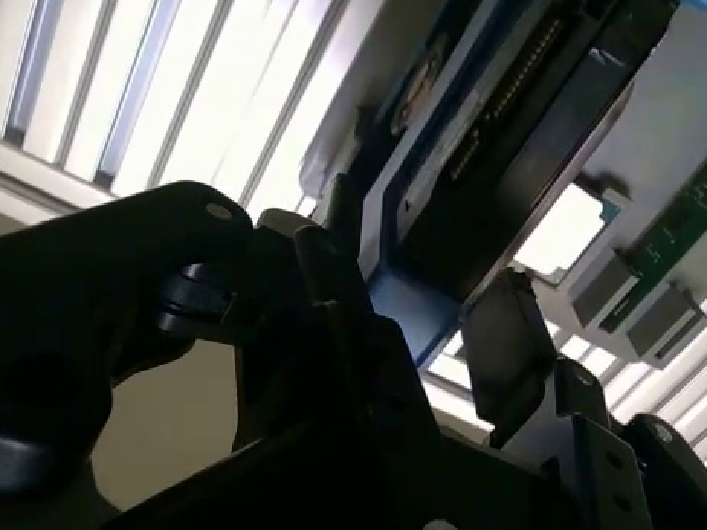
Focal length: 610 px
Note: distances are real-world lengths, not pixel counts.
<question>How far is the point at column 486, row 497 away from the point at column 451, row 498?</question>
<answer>1.2 centimeters.</answer>
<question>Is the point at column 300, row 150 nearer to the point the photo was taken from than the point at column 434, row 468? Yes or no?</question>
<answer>No.</answer>
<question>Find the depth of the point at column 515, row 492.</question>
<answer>8.3 centimeters.</answer>
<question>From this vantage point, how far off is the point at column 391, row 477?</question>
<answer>6.9 centimeters.</answer>
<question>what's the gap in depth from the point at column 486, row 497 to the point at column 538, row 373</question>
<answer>4.2 centimeters.</answer>
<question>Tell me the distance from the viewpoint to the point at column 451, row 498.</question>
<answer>7.0 centimeters.</answer>
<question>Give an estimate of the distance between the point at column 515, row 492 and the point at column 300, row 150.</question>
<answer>21.4 centimeters.</answer>
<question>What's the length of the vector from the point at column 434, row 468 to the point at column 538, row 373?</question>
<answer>5.7 centimeters.</answer>
